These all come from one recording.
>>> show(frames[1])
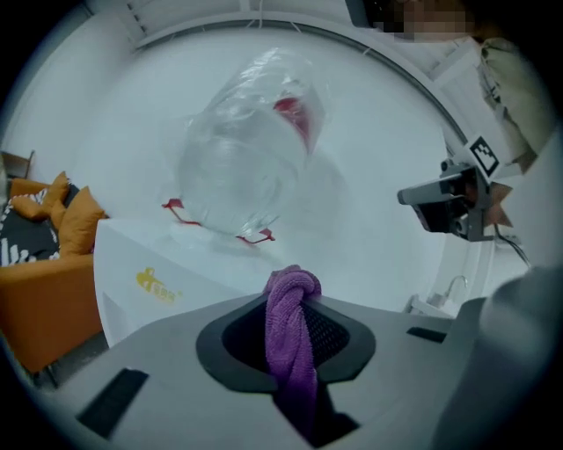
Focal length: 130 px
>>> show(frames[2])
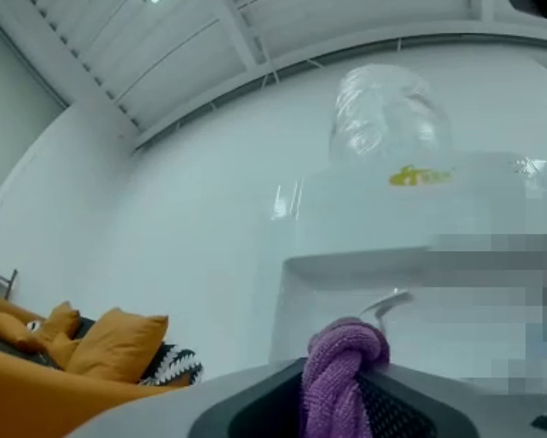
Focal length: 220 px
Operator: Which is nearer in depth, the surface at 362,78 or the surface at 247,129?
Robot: the surface at 362,78
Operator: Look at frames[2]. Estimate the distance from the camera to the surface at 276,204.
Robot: 8.7 inches
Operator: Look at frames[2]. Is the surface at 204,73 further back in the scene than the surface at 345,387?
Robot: yes
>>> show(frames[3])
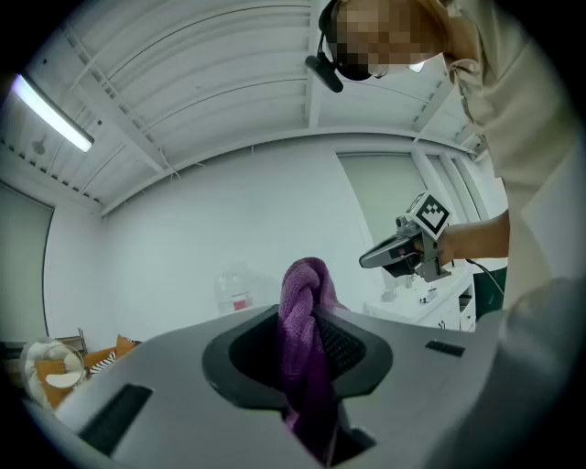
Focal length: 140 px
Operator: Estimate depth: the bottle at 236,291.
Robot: 33.5 inches
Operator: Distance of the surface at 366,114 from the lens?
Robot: 49.9 inches
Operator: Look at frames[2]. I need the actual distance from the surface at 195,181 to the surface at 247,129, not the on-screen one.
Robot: 18.9 inches
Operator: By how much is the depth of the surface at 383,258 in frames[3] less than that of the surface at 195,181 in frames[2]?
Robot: 45.2 inches
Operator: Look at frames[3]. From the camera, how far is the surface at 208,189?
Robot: 54.9 inches
